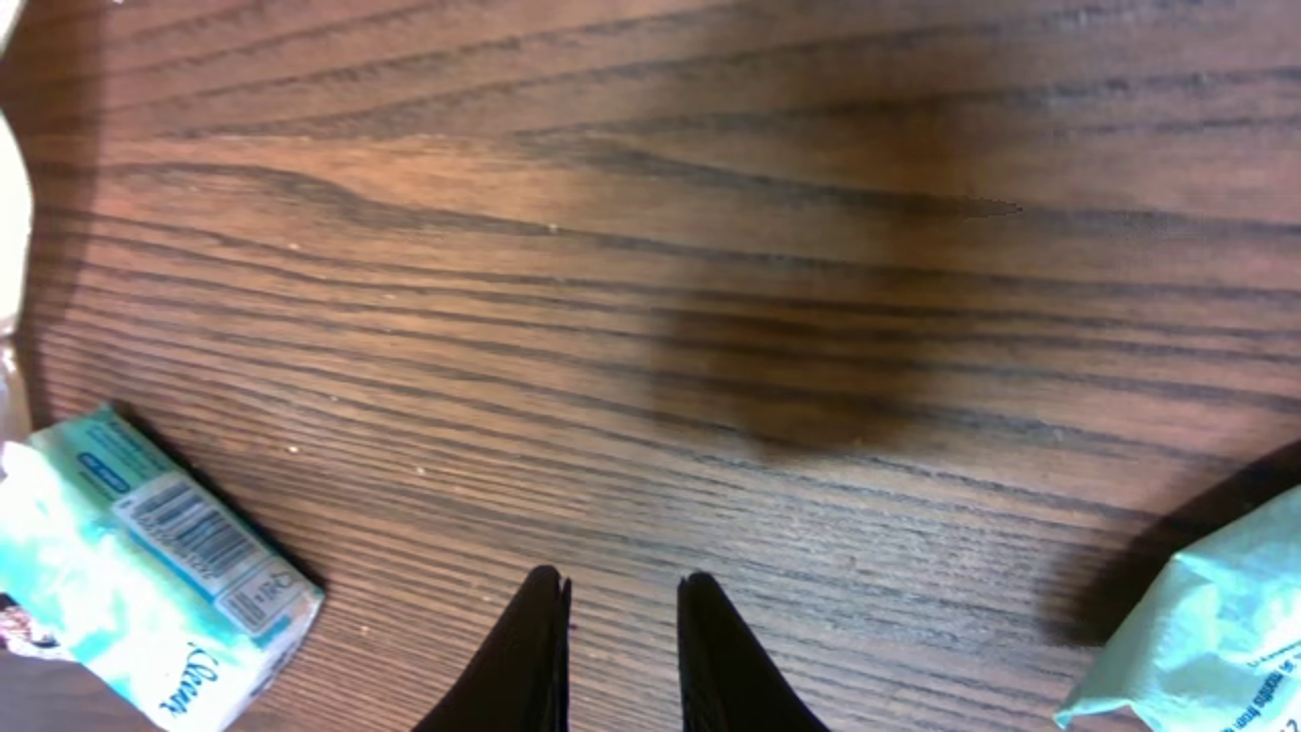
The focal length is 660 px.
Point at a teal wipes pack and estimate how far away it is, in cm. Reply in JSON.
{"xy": [173, 602], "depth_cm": 14.6}
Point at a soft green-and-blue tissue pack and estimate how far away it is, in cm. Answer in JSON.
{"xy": [1200, 661], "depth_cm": 8.5}
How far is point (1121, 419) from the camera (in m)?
0.091
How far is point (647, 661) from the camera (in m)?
0.137
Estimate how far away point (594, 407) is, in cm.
11.9
